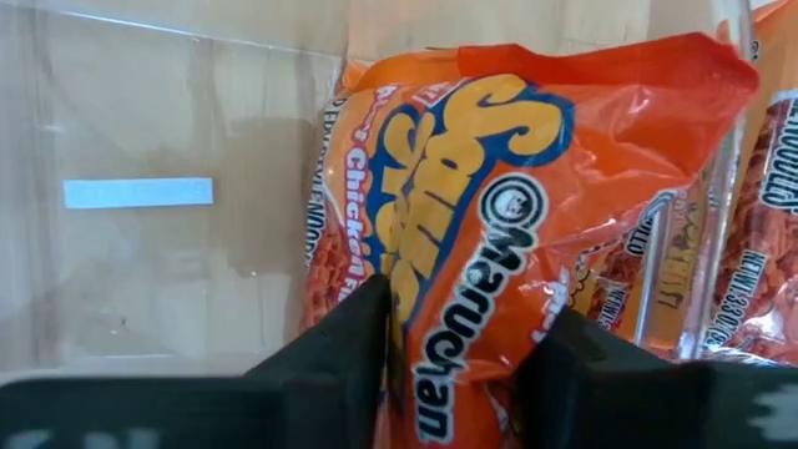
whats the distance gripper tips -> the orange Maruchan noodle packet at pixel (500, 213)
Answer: 46 mm
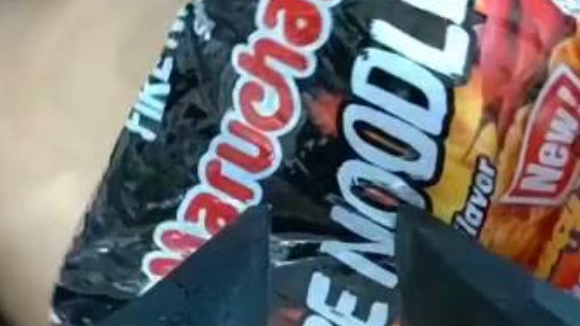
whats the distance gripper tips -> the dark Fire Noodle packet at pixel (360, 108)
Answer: 24 mm
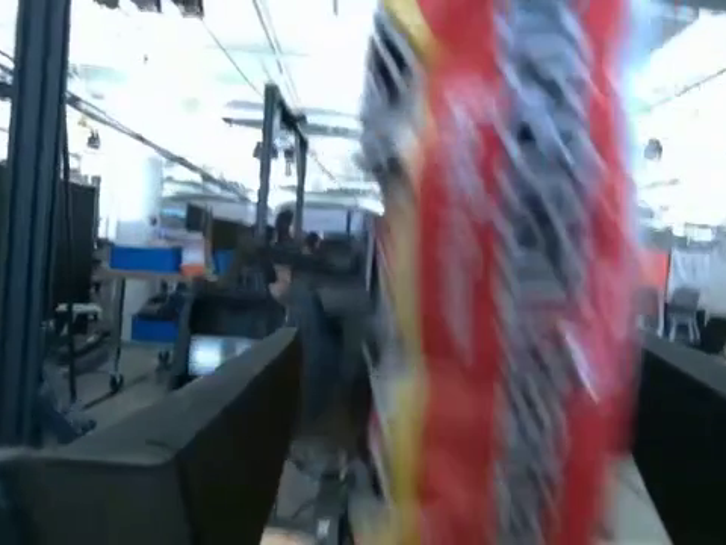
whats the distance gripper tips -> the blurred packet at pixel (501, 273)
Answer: 39 mm
